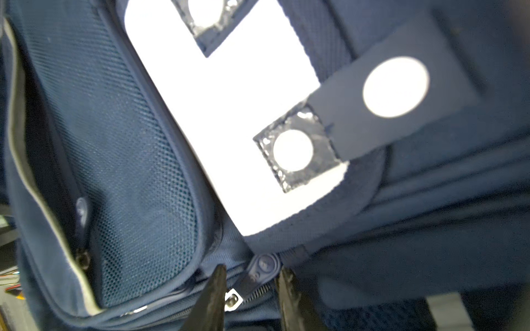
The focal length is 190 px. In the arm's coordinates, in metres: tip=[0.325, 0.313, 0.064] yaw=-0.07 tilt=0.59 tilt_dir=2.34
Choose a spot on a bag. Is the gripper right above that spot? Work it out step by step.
Bag: at (107, 119)
Going straight down, the gripper lands at: (252, 272)
Gap right in the image ≈ -0.083 m
Gap up in the image ≈ 0.074 m
Image right, in the arm's axes = (cos(yaw), sin(yaw)) = (cos(-0.07), sin(-0.07)) = (0.998, -0.070)
Image up, in the arm's axes = (-sin(yaw), cos(yaw)) = (0.070, 0.998)
Move = gap right × image right + gap up × image up = -0.083 × (0.998, -0.070) + 0.074 × (0.070, 0.998) = (-0.078, 0.080) m
New position = tip + move = (0.325, 0.313) + (-0.078, 0.080) = (0.247, 0.393) m
Distance to move = √((-0.078)² + 0.080²) = 0.112 m
Lined up (within 0.02 m)? 0.112 ≥ 0.02, so no
